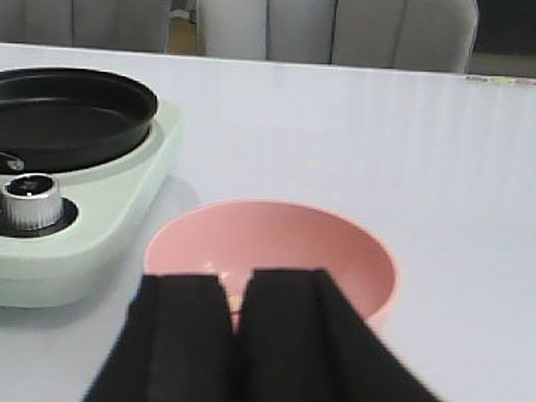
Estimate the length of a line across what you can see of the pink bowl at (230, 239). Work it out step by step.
Physical size ≈ 13.2 cm
Edges: (145, 257), (393, 260)
Size in the image = sqrt((393 - 145)^2 + (260 - 257)^2) = 248 px
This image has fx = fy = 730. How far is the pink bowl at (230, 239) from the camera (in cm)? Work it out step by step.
Distance from the camera = focal length * physical size / size in the image = 730 * 13.2 / 248 = 38.9 cm
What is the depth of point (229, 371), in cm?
9.2
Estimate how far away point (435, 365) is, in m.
0.402
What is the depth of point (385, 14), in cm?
129.8
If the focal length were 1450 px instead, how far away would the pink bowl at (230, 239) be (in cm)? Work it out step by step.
Distance from the camera = focal length * physical size / size in the image = 1450 * 13.2 / 248 = 77.2 cm
